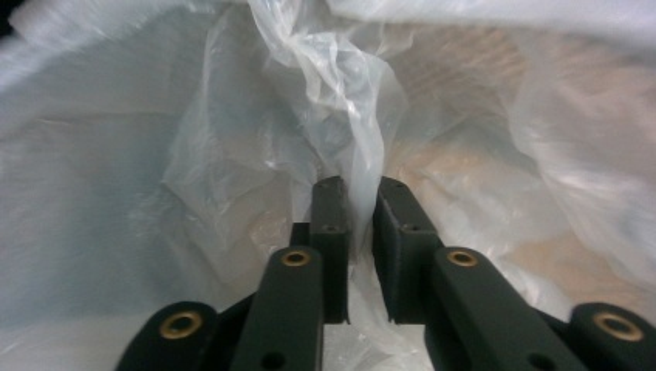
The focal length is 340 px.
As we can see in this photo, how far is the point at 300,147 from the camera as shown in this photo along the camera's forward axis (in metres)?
0.184

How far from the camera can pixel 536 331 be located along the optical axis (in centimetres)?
5.5

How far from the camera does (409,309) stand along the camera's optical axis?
86 millimetres

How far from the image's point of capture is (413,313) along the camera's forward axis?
0.284ft

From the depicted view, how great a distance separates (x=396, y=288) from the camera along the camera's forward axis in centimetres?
8.5

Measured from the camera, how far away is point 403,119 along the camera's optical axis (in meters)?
0.179

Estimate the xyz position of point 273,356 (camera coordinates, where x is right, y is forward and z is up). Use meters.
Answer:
(-0.008, 0.052, -0.026)

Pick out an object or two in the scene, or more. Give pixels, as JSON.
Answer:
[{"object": "bag", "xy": [351, 116]}]

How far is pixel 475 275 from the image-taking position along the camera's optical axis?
70 mm

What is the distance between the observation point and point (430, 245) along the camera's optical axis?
0.083 metres
